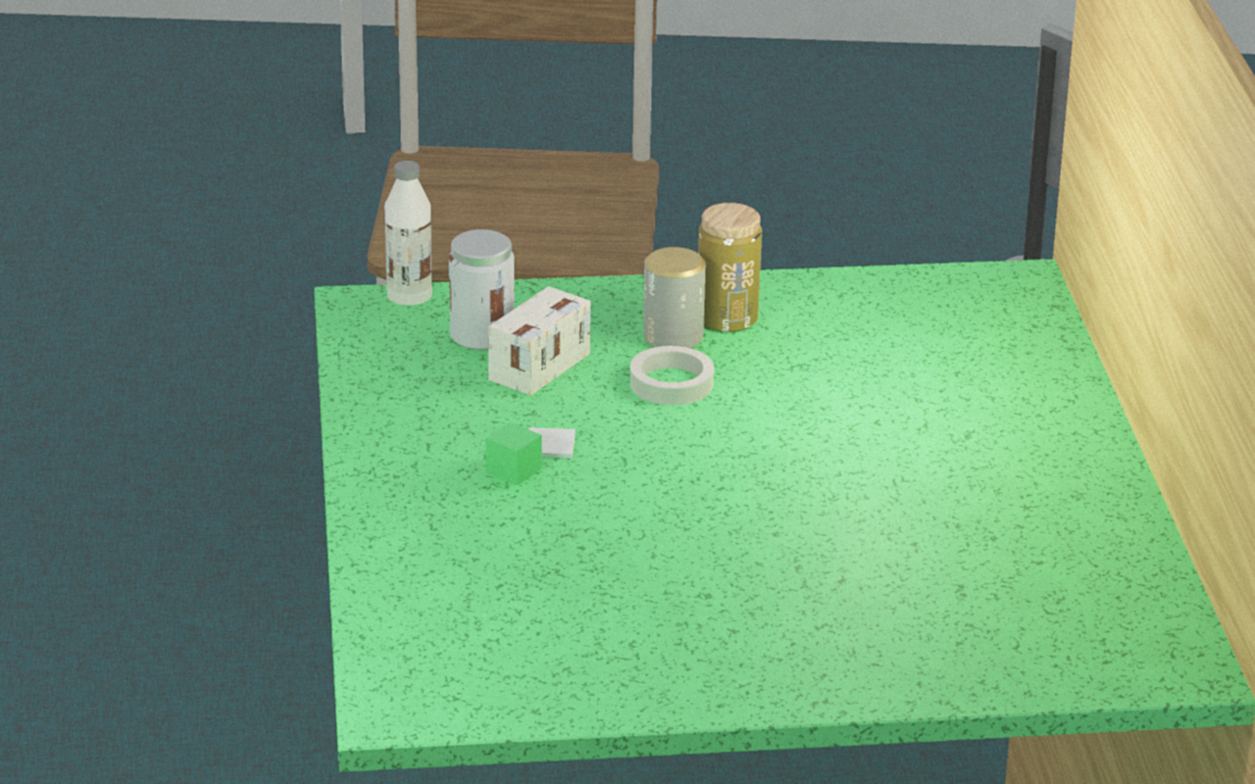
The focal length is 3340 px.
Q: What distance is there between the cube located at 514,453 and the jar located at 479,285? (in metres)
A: Roughly 0.31 metres.
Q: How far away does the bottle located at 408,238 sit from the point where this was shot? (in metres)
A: Roughly 4.13 metres.
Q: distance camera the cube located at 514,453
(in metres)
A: Roughly 3.80 metres.
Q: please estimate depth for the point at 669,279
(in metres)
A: Roughly 4.04 metres.
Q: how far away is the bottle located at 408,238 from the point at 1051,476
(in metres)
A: Roughly 0.86 metres.
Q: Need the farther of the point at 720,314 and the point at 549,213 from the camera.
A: The point at 549,213.
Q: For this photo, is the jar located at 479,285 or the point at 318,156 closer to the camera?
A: The jar located at 479,285.
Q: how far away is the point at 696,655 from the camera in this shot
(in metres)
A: Roughly 3.54 metres.
